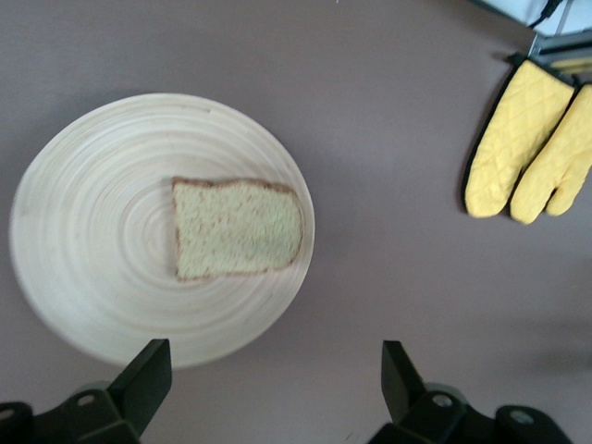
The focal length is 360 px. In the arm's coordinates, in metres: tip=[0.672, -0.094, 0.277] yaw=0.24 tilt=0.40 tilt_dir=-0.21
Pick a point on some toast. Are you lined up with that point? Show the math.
Toast: pixel (236, 228)
Going straight down, the gripper lands at: (207, 228)
Gap right in the image ~ 0.031 m
Gap up in the image ~ -0.003 m
Image right, in the arm's axes = (cos(yaw), sin(yaw)) = (cos(0.24), sin(0.24)) = (0.971, 0.238)
Image up, in the arm's axes = (-sin(yaw), cos(yaw)) = (-0.238, 0.971)
Move = gap right * image right + gap up * image up = 0.031 * (0.971, 0.238) + (-0.003) * (-0.238, 0.971) = (0.031, 0.004) m
New position = tip + move = (0.672, -0.094) + (0.031, 0.004) = (0.703, -0.090) m
Length of the move = sqrt(0.031**2 + 0.004**2) = 0.031 m
Lined up (within 0.02 m)? 0.031 >= 0.02, so no
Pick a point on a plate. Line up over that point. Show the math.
Plate: pixel (83, 232)
Going straight down, the gripper lands at: (207, 228)
Gap right in the image ~ -0.123 m
Gap up in the image ~ 0.005 m
Image right, in the arm's axes = (cos(yaw), sin(yaw)) = (cos(0.24), sin(0.24)) = (0.971, 0.238)
Image up, in the arm's axes = (-sin(yaw), cos(yaw)) = (-0.238, 0.971)
Move = gap right * image right + gap up * image up = -0.123 * (0.971, 0.238) + 0.005 * (-0.238, 0.971) = (-0.121, -0.024) m
New position = tip + move = (0.672, -0.094) + (-0.121, -0.024) = (0.551, -0.118) m
Length of the move = sqrt((-0.121)**2 + (-0.024)**2) = 0.123 m
Lined up before moving (within 0.02 m)? 0.123 >= 0.02, so no
